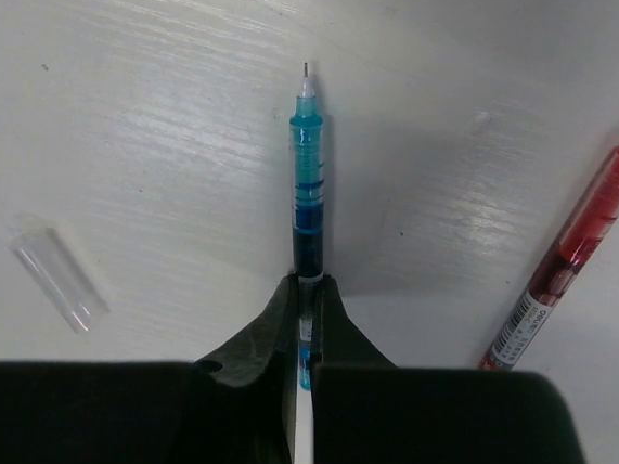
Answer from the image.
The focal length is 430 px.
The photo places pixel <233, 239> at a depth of 14.0 centimetres.
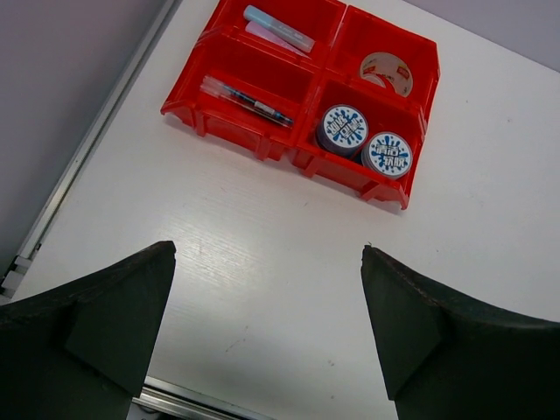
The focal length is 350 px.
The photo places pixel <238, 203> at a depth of 46.8 centimetres.
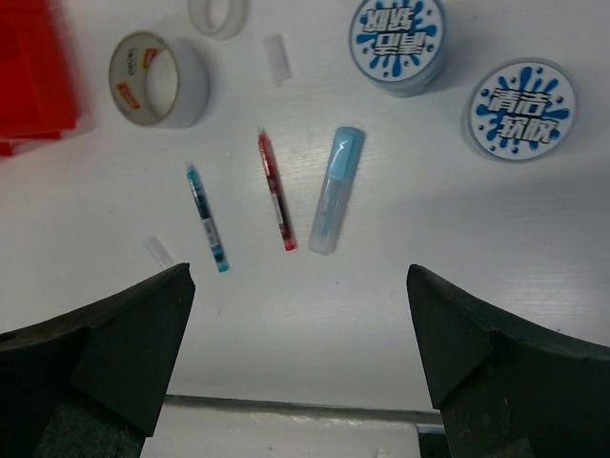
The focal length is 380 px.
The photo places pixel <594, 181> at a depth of 28.2 centimetres.
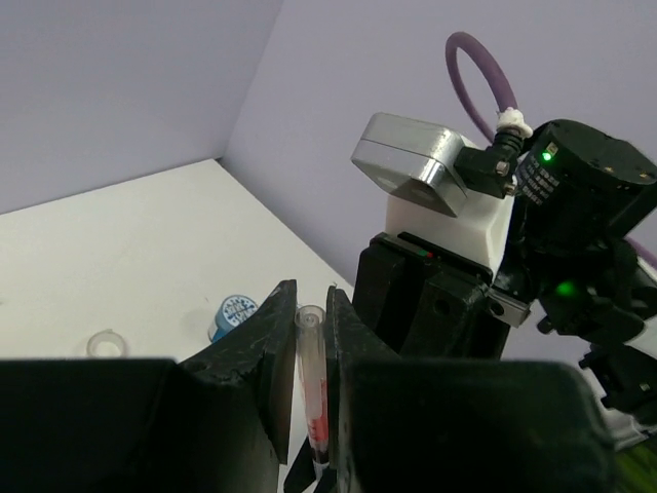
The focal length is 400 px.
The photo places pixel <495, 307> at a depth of 17.9 centimetres.
